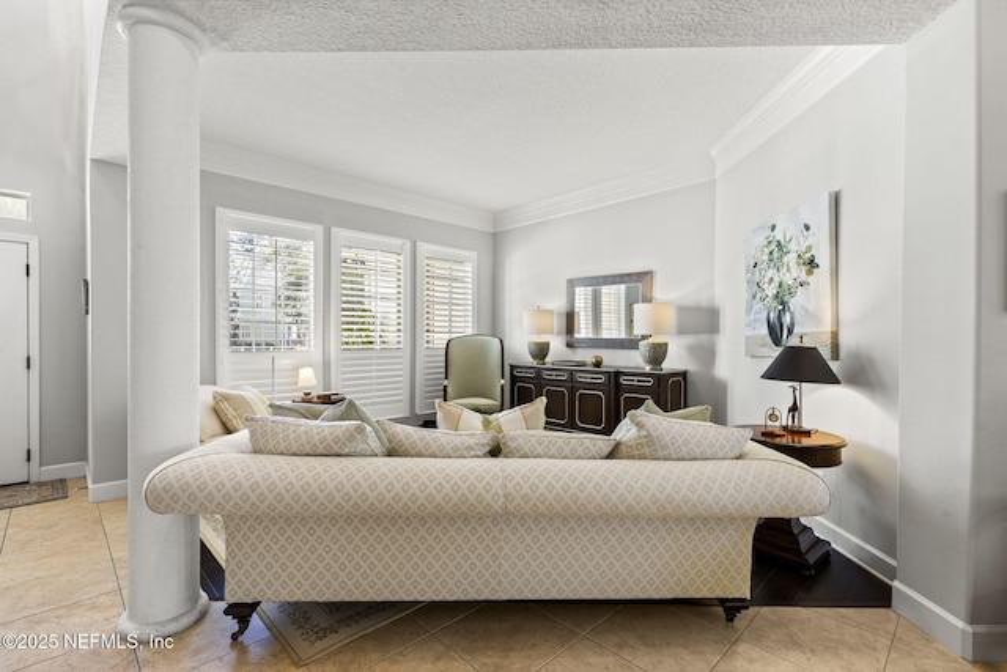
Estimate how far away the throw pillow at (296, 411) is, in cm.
220.9
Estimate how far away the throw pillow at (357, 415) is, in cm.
214.6
